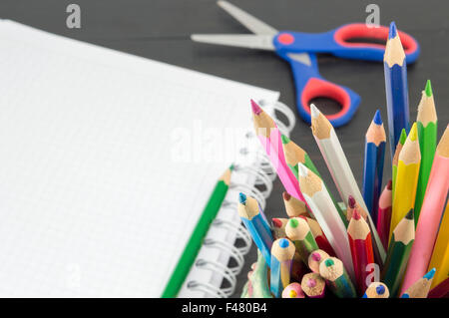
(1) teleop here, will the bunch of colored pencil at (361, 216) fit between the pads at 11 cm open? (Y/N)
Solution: Y.
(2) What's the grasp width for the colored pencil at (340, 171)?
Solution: Around 0.6 cm across.
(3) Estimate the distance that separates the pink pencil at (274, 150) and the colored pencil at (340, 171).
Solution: Roughly 2.5 cm.
